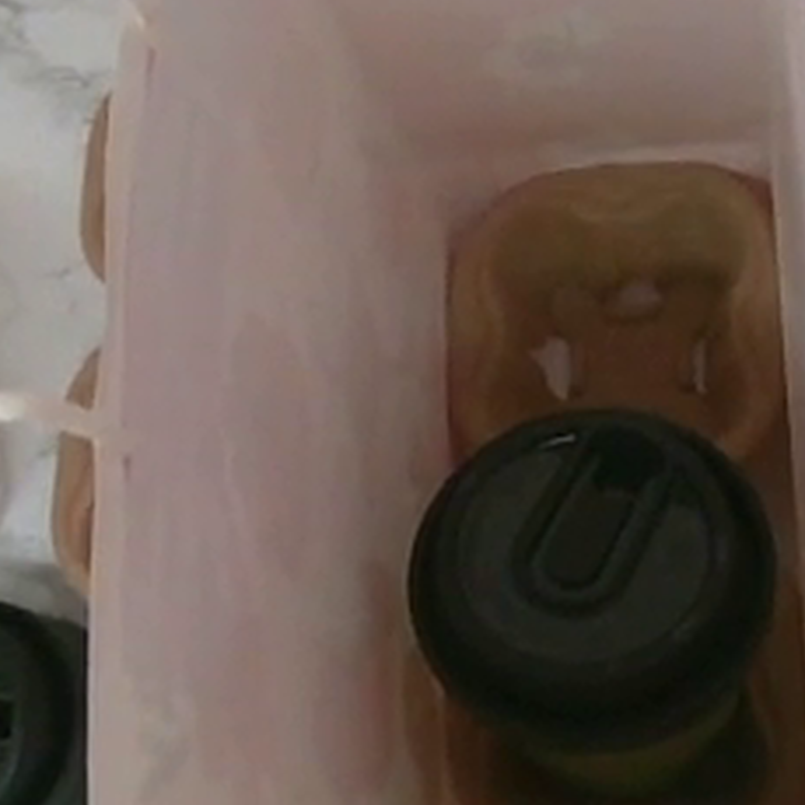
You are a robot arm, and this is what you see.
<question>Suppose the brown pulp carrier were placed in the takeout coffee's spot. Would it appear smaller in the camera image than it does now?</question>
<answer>No.</answer>
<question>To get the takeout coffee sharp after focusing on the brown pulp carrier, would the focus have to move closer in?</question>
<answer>Yes.</answer>
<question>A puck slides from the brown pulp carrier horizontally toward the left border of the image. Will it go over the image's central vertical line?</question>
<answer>Yes.</answer>
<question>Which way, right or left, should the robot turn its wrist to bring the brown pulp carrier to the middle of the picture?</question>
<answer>Right.</answer>
